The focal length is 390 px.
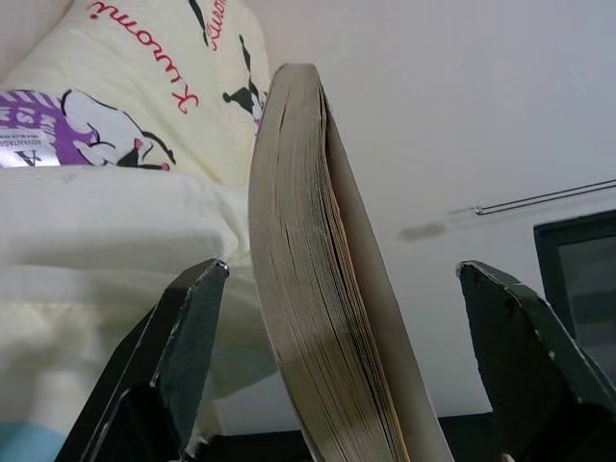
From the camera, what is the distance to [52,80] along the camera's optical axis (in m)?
0.341

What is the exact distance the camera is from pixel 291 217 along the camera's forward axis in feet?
0.366

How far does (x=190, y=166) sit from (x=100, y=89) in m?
0.130

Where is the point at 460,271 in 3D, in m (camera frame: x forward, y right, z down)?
(0.108, 0.041, 0.012)

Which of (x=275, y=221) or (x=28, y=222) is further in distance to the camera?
(x=28, y=222)

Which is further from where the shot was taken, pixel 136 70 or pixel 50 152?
pixel 136 70

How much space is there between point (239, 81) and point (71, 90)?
0.483 m

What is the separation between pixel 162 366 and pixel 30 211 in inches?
7.74

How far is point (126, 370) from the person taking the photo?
69mm

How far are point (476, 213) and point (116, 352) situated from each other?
1007 mm

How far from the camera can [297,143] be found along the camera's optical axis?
0.122 metres

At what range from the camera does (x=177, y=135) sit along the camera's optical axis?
469 millimetres

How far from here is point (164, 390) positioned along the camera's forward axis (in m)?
0.070

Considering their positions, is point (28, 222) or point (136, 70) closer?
point (28, 222)

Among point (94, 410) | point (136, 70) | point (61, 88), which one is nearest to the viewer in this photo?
point (94, 410)

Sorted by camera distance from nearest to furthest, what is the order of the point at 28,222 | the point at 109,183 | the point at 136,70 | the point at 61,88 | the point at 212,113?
the point at 28,222 → the point at 109,183 → the point at 61,88 → the point at 136,70 → the point at 212,113

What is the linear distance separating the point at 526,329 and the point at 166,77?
50.6 centimetres

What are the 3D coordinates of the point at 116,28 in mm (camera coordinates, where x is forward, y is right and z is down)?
(450, -223, -229)

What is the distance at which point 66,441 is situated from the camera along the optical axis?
6.1 centimetres

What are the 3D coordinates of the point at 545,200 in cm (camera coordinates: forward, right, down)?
(94.8, 56.9, -6.5)

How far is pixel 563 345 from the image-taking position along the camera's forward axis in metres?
0.072

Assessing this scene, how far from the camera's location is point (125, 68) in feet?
1.387

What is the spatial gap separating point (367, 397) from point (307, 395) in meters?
0.015
